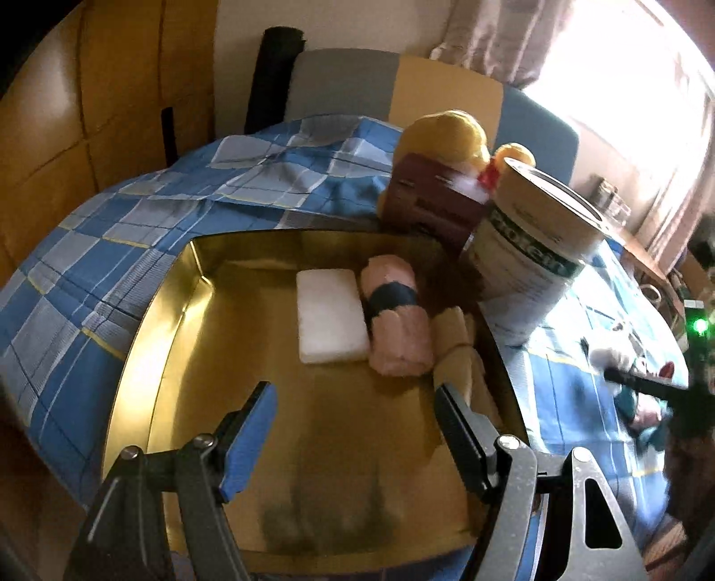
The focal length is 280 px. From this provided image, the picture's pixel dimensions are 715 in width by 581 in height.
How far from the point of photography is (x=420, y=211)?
272 millimetres

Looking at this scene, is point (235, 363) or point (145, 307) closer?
point (235, 363)

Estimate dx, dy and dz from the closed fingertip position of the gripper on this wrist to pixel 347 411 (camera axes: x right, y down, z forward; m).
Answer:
(-0.005, 0.041, 0.071)

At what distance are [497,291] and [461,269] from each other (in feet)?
0.173

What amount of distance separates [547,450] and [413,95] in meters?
0.994

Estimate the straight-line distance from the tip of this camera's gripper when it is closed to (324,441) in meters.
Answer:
0.083

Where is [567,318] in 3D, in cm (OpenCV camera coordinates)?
(32.2, 1.0, 32.4)

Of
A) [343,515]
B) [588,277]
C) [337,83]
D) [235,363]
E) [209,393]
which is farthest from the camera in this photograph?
[337,83]

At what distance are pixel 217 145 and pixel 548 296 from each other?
0.776 meters

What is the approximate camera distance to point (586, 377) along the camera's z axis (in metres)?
0.254

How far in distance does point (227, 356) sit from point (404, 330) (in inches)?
5.95

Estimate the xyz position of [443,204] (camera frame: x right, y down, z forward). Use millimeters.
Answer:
(91, -111, 256)

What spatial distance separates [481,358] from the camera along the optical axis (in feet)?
0.660

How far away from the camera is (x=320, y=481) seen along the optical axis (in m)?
0.164

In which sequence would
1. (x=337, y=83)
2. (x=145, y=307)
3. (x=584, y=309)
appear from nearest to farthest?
(x=145, y=307) < (x=584, y=309) < (x=337, y=83)

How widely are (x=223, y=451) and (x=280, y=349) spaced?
16.5cm

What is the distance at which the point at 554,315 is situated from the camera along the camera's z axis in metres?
0.321

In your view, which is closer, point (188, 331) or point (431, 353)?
point (431, 353)

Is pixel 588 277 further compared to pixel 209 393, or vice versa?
pixel 588 277

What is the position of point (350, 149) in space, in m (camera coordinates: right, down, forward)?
(-0.009, -0.349, 0.517)

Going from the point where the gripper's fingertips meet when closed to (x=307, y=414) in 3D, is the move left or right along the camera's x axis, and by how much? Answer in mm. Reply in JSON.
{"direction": "left", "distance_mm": 35}

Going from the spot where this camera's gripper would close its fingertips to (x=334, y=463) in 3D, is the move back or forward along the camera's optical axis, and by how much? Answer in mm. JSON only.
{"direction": "forward", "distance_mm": 44}

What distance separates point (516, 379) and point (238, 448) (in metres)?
0.262

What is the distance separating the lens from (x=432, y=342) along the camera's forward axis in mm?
216

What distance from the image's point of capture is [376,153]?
0.537 meters

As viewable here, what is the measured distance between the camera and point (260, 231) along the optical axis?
266 millimetres

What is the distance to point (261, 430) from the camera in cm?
9.5
